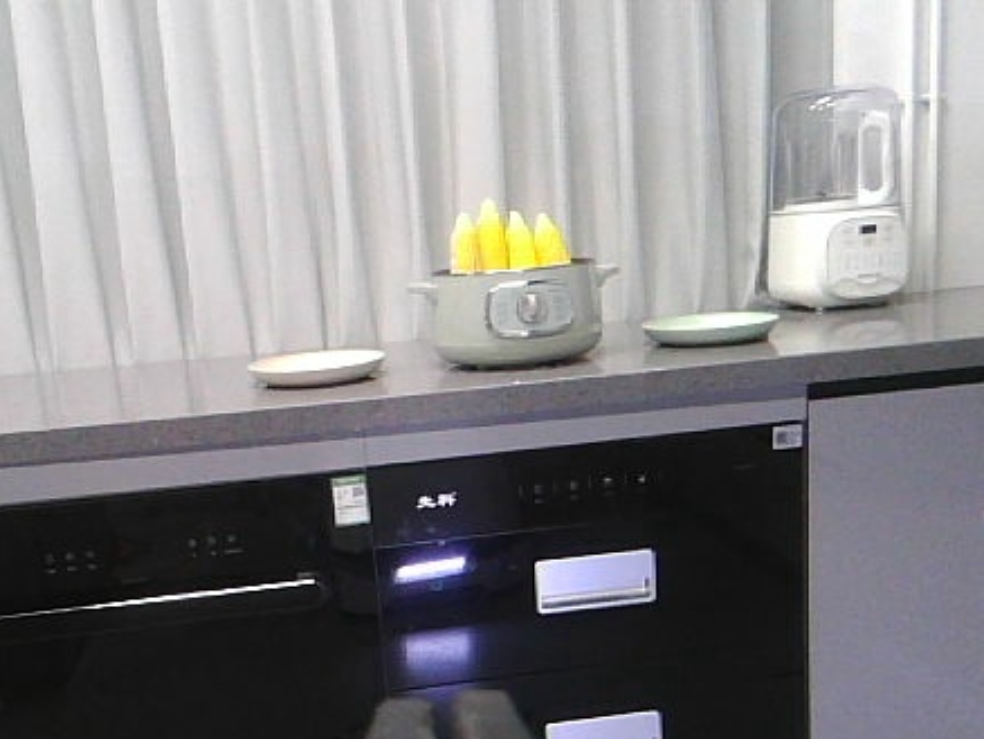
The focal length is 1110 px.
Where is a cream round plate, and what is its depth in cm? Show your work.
Location: (340, 365)
Edges: (255, 373), (380, 363)
Size in pixels = sqrt((380 - 255)**2 + (373 - 363)**2) = 125 px
Real size ~ 17.1 cm
Depth = focal length * real size / size in pixels = 1110 * 17.1 / 125 = 151.8 cm
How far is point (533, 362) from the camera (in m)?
1.51
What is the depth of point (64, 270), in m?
1.91
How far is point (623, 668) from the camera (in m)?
1.52
